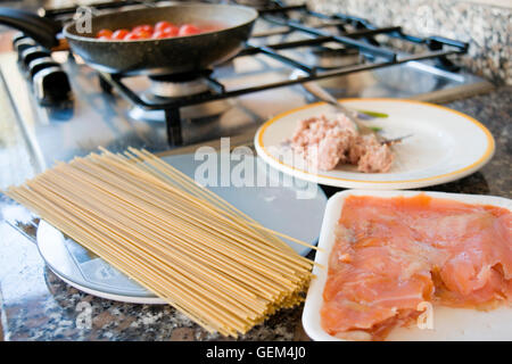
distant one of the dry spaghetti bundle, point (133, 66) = point (133, 66)
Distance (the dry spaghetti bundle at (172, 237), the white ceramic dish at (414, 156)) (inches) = 10.3
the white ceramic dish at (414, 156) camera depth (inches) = 27.2
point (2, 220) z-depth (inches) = 24.7
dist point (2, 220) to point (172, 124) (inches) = 8.1
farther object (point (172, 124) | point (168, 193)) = point (172, 124)
